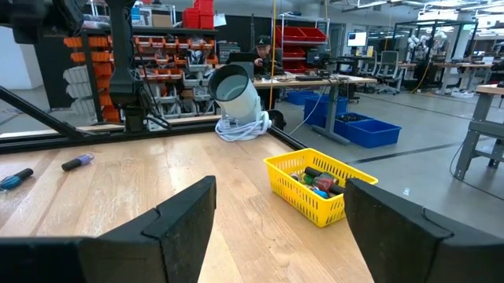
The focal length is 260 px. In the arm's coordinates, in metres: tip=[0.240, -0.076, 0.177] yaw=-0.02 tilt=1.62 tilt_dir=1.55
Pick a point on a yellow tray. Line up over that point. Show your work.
Yellow tray: at (324, 211)
Spot straight below the gripper: below the picture
Gap right in the picture ≈ 0.085 m
Gap up in the picture ≈ 0.200 m
Picture right, in the arm's axes = (cos(yaw), sin(yaw)) = (cos(-0.02), sin(-0.02)) = (1.000, -0.020)
Picture up, in the arm's axes = (-sin(yaw), cos(yaw)) = (0.020, 1.000)
Move = gap right × picture right + gap up × picture up = 0.085 × (1.000, -0.020) + 0.200 × (0.020, 1.000) = (0.089, 0.198) m
Goal = tip + move = (0.240, -0.076) + (0.089, 0.198) = (0.329, 0.122) m
Length of the move = √(0.089² + 0.198²) = 0.217 m
Lined up to begin with (within 0.02 m)? 0.217 ≥ 0.02, so no
